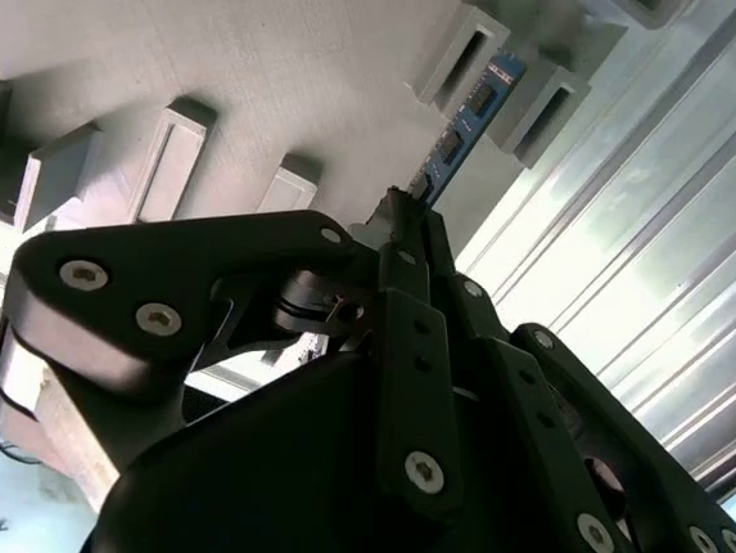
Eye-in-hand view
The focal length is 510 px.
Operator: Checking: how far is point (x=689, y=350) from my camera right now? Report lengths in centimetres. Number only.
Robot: 27.3
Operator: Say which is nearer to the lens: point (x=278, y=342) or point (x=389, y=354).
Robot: point (x=389, y=354)
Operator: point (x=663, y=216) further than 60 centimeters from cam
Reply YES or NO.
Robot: NO
